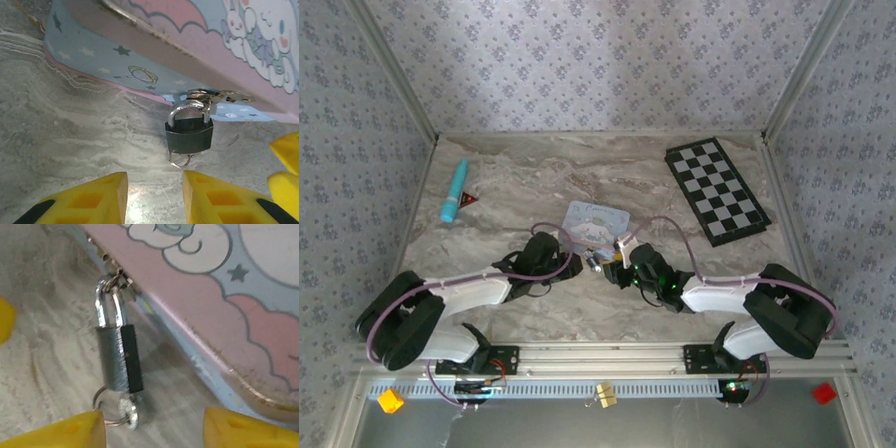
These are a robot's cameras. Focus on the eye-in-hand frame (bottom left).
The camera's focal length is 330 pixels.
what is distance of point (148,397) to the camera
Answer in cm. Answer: Roughly 16.1 centimetres
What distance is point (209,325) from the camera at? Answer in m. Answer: Roughly 0.089 metres
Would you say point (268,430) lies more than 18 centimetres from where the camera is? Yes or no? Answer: No
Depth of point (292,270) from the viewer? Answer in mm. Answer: Roughly 89 millimetres
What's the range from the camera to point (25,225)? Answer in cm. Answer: Roughly 23.2 centimetres
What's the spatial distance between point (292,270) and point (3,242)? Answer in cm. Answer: Roughly 20.6 centimetres
